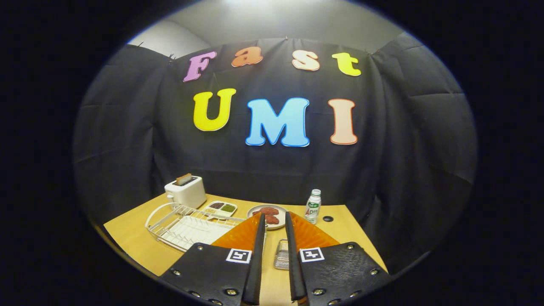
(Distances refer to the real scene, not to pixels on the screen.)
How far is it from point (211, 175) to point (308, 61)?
103.9 centimetres

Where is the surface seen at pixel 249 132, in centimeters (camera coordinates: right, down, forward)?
(-14.6, -16.6, 74.9)

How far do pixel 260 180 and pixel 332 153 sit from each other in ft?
1.421

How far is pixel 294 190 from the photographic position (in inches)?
29.79

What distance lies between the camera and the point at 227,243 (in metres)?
0.075

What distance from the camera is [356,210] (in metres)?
0.754

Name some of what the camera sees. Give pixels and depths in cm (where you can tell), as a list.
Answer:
- small divided tray [219, 208]: 63.3 cm
- white toaster [185, 192]: 54.7 cm
- white wire dish rack [187, 227]
- wooden table [131, 242]
- white bottle [313, 206]: 50.7 cm
- small black disc [327, 219]: 58.2 cm

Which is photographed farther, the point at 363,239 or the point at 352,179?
the point at 352,179

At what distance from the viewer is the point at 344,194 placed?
0.735 m

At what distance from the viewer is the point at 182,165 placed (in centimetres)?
83.2

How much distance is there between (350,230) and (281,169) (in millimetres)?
503

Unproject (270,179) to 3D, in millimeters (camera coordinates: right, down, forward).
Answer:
(-31, 137, 767)

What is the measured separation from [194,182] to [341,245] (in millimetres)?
737

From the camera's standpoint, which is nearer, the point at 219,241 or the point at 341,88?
the point at 219,241

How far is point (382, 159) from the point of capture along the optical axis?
2.240 ft

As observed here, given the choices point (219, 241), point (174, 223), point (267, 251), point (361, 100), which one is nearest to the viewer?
point (219, 241)

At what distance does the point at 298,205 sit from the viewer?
0.764 meters

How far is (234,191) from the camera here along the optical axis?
2.653 feet
